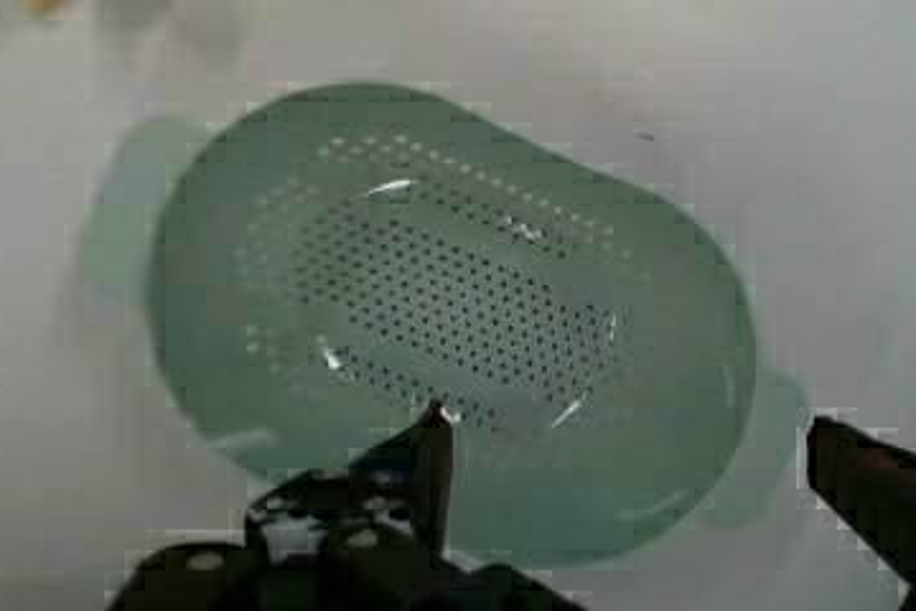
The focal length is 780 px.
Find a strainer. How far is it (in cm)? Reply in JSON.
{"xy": [456, 306], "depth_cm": 25.1}
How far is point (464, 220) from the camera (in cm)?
25.0
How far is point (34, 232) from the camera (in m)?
0.241
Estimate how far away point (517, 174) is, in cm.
25.0
